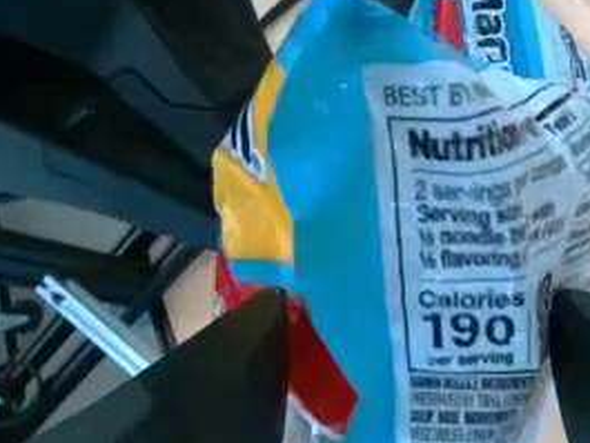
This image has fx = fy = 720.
How far away from the viewer does the point at (404, 239) sit? Use a full sentence. In camera coordinates, the point at (404, 239) has a depth of 3.6 in.
Estimate, in the real 3D scene, the distance from the point at (337, 312) to the point at (495, 212). Use a full sentence. The actual distance between the point at (337, 312) and the point at (495, 212) is close to 1.0 in.
So how far is the point at (237, 384) from the point at (441, 303)? Use a full sentence. A straight line from the point at (237, 384) to the point at (441, 303) would be 1.2 in long.
Is the point at (61, 174) farther from the camera than the point at (413, 281), or is it the other way around? Use a full sentence. Checking the point at (61, 174) against the point at (413, 281), the farther from the camera turns out to be the point at (61, 174).
